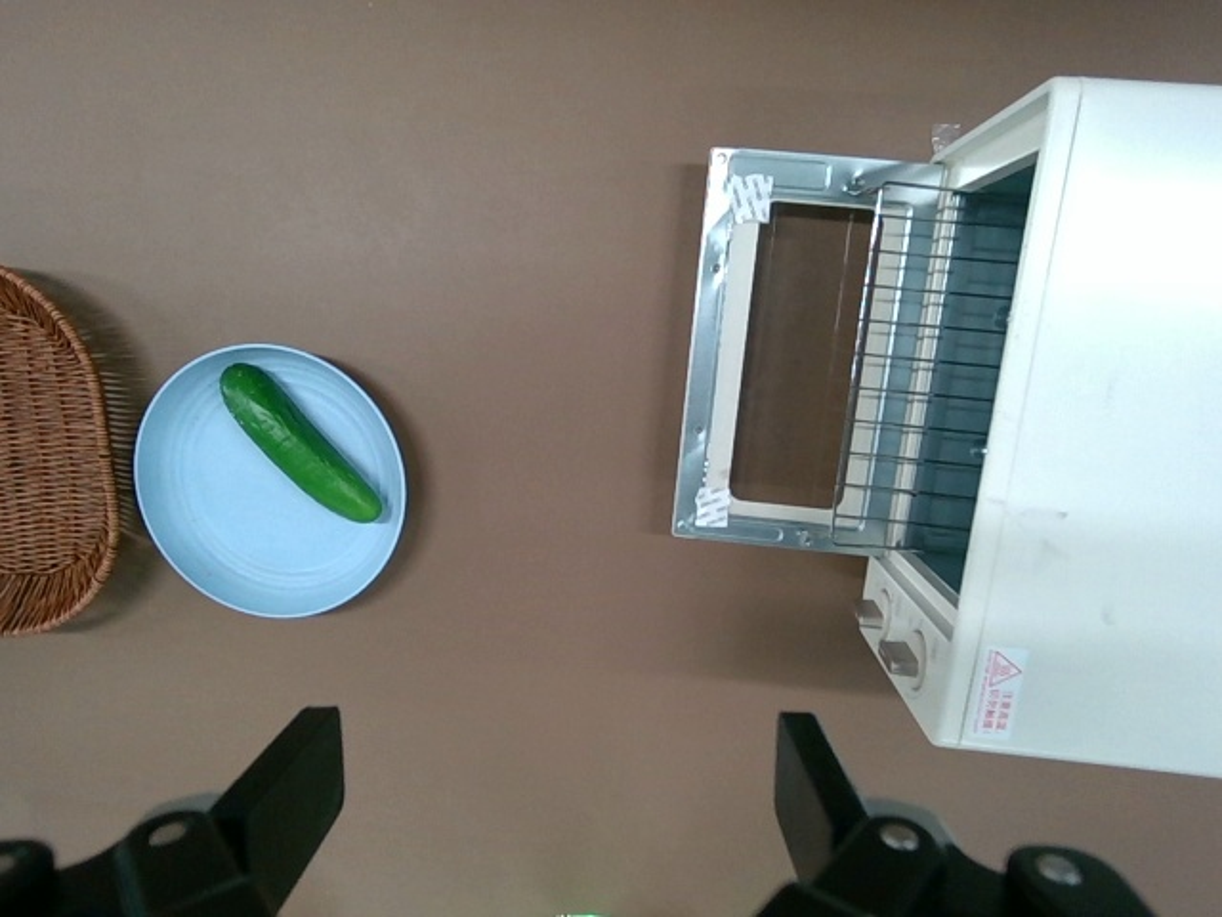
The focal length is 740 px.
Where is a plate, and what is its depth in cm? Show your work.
Pixel: (210, 526)
Endpoints: (271, 344), (271, 618)
Size in pixels = 618 − 344 = 274 px
Physical size ≈ 22.8 cm
Depth = focal length × physical size ÷ size in pixels = 740 × 22.8 ÷ 274 = 61.6 cm
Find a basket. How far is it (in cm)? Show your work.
Pixel: (50, 480)
Endpoints: (66, 318), (66, 619)
Size in pixels = 619 − 318 = 301 px
Physical size ≈ 24.9 cm
Depth = focal length × physical size ÷ size in pixels = 740 × 24.9 ÷ 301 = 61.2 cm
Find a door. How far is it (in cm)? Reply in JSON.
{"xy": [774, 373], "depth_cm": 58.7}
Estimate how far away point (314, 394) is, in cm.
59.4
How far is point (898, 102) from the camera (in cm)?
54.6
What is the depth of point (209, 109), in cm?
56.7
